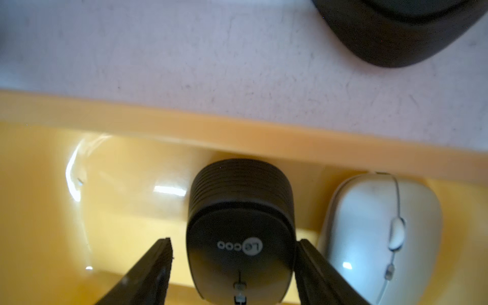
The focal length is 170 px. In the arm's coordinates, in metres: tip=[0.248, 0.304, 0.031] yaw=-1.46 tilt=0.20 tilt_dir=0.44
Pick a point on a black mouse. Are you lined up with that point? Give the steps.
Black mouse: at (240, 224)
Spot straight below the gripper: (237, 249)
Offset right in the picture ≈ 0.001 m
Offset up in the picture ≈ 0.022 m
Picture right, in the arm's axes = (cos(yaw), sin(yaw)) = (cos(-1.46), sin(-1.46)) = (0.111, -0.994)
Picture up, in the arm's axes = (-sin(yaw), cos(yaw)) = (0.994, 0.111)
Move = offset right × picture right + offset up × picture up = 0.001 × (0.111, -0.994) + 0.022 × (0.994, 0.111) = (0.022, 0.001) m
New position = tip + move = (0.248, 0.304) + (0.022, 0.001) = (0.270, 0.305) m
Length of the move = √(0.022² + 0.001²) = 0.022 m
Lined up (within 0.02 m)? 0.022 ≥ 0.02, so no
